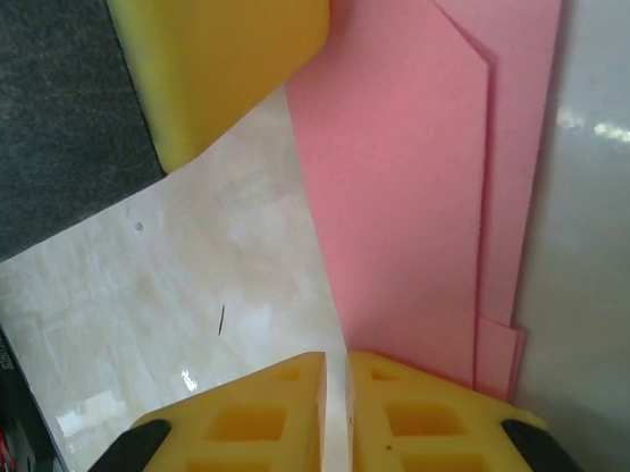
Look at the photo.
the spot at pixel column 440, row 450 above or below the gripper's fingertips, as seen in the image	below
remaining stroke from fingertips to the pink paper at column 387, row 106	1 centimetre
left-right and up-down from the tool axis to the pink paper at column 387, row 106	right 9 mm / up 54 mm
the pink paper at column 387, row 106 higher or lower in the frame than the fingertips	higher
